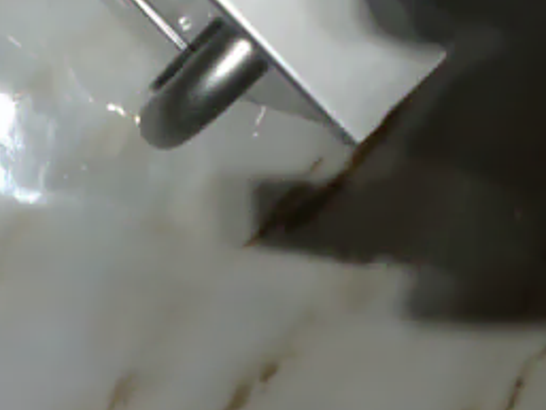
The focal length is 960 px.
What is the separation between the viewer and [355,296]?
0.47 metres

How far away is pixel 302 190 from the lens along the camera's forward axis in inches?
18.08

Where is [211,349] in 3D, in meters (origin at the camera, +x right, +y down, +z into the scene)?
(-0.029, 0.070, 0.463)

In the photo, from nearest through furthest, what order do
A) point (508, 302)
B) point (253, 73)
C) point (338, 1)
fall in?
1. point (338, 1)
2. point (253, 73)
3. point (508, 302)

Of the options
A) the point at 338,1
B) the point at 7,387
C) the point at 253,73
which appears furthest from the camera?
the point at 7,387

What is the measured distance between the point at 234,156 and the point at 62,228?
88 millimetres

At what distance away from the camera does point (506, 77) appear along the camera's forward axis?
0.47 m

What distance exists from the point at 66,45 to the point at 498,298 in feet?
0.78

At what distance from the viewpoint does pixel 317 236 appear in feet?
1.52

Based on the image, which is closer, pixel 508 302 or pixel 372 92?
pixel 372 92

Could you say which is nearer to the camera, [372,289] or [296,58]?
[296,58]

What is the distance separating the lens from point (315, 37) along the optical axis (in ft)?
0.59

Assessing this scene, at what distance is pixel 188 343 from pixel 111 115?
0.12 metres

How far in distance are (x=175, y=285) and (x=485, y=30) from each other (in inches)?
7.27

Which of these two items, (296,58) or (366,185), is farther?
(366,185)

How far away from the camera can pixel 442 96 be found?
0.46 meters

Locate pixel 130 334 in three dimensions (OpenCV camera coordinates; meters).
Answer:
(-0.068, 0.062, 0.457)

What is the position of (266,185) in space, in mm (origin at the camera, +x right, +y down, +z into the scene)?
(-3, -9, 457)

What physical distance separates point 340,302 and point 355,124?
0.29 meters

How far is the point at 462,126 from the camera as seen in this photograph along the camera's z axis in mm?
467

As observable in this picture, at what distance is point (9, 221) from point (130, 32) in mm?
105

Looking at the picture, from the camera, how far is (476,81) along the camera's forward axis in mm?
465

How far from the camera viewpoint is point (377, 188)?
465 mm
